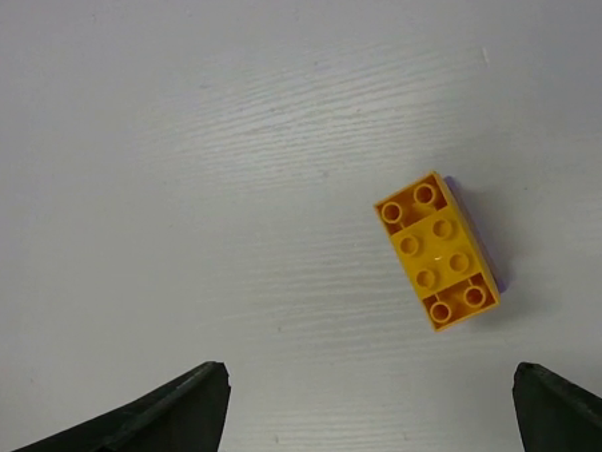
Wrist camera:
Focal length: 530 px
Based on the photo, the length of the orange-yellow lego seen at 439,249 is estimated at 0.06 metres.
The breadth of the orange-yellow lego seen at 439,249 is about 0.03 metres.
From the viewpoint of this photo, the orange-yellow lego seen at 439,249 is 0.23 metres away.
